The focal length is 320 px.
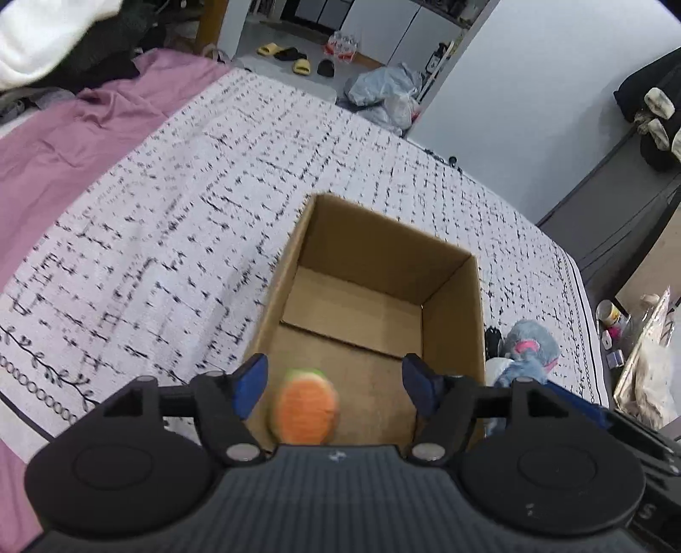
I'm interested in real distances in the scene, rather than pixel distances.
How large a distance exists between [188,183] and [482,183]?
1.571m

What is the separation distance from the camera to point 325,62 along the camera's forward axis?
1.701 m

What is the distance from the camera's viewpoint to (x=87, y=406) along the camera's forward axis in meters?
0.170

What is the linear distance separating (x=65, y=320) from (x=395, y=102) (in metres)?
1.568

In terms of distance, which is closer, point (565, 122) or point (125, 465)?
point (125, 465)

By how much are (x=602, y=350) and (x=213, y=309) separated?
0.830 meters

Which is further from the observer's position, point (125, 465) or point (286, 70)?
point (286, 70)

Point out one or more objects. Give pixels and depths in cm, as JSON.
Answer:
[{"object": "cardboard box", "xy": [451, 306], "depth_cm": 27.0}, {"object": "blurry orange toy", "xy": [305, 409], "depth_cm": 20.7}, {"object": "bed", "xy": [170, 192], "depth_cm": 30.1}]

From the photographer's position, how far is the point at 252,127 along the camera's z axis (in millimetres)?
427

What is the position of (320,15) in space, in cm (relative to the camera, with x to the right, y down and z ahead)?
(-15.1, -257.7, 222.0)

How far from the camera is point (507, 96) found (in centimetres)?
110.1

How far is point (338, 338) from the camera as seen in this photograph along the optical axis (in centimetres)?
27.8

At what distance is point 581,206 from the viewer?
1.214 meters

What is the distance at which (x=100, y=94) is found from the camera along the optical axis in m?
0.331

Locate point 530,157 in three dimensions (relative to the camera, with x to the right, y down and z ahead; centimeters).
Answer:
(97.2, -63.7, 127.9)

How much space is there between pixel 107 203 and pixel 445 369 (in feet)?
1.241

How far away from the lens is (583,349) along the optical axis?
1.521 feet

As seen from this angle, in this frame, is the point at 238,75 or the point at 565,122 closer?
the point at 238,75
